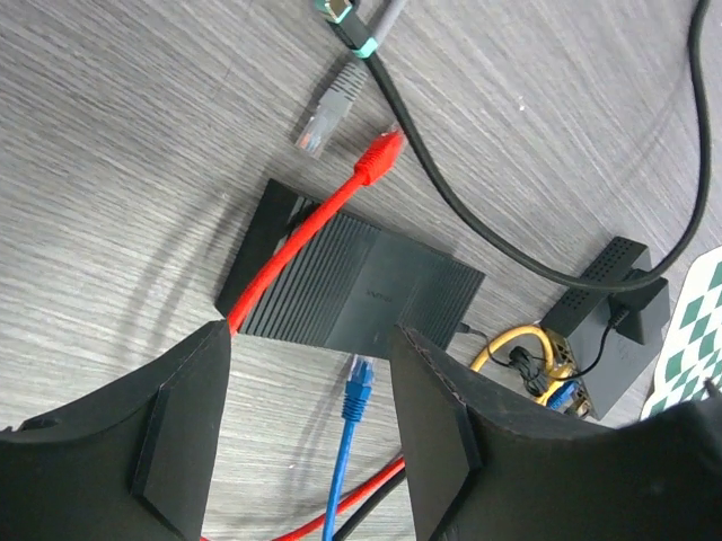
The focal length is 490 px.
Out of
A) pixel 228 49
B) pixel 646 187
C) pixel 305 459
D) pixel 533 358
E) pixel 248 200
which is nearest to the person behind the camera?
pixel 228 49

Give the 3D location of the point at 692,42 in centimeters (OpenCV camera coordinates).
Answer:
(23.2, -16.1, 36.3)

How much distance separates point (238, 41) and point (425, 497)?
17.3 centimetres

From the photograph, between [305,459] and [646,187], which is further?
[646,187]

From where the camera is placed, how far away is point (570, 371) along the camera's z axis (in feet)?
1.391

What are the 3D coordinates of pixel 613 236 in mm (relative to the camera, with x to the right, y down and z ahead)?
(204, -28, 414)

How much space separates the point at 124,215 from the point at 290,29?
0.333ft

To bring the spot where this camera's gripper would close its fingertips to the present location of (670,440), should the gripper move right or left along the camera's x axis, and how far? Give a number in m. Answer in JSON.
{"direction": "right", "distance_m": 0.040}

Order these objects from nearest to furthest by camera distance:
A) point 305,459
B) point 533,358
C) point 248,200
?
1. point 248,200
2. point 305,459
3. point 533,358

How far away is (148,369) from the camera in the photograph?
3.88 inches

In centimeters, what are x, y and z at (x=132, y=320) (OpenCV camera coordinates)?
(-10.0, 2.2, 20.5)

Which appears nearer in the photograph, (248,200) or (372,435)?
(248,200)

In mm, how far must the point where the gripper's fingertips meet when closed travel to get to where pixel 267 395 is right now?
133

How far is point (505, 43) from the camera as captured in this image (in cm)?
26.8

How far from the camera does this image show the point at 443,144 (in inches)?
10.64

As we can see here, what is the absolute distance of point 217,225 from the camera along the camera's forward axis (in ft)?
0.694

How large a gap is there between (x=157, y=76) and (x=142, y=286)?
3.38 inches

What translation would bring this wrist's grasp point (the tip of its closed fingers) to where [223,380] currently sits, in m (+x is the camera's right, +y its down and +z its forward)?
(-0.021, 0.012, -0.016)

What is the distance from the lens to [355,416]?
0.924 ft

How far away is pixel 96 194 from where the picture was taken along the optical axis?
178mm

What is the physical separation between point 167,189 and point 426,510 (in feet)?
0.508

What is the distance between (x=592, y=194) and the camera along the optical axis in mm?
373

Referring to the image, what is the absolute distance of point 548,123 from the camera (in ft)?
1.029

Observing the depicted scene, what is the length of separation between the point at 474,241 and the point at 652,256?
0.806 feet

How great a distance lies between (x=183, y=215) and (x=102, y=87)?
0.058 meters

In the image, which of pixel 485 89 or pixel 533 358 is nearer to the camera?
pixel 485 89

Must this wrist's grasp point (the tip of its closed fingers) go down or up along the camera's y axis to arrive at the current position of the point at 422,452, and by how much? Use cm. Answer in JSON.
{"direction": "down", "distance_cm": 1.9}
